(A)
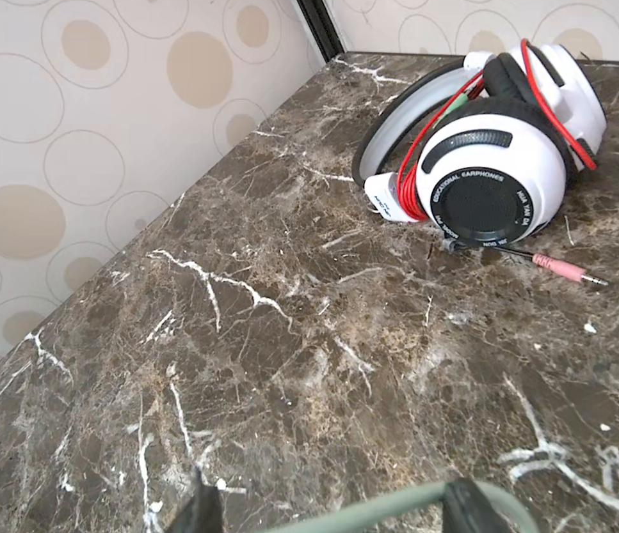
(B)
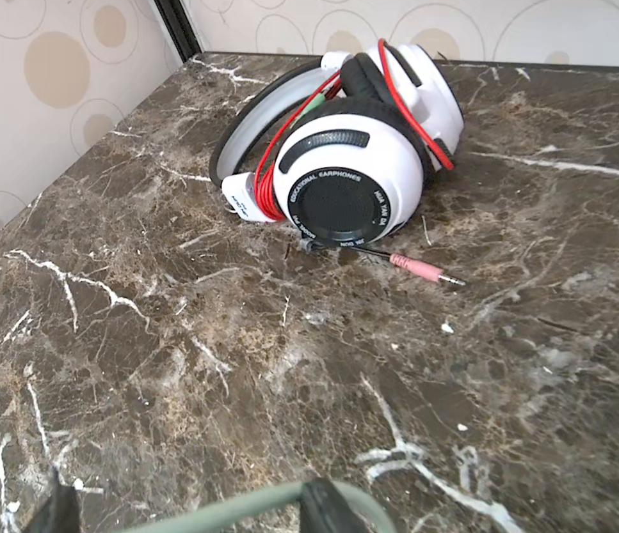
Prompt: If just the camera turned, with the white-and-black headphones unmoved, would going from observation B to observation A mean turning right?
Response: no

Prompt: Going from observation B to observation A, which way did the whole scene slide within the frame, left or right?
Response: right

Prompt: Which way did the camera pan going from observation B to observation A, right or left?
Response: left

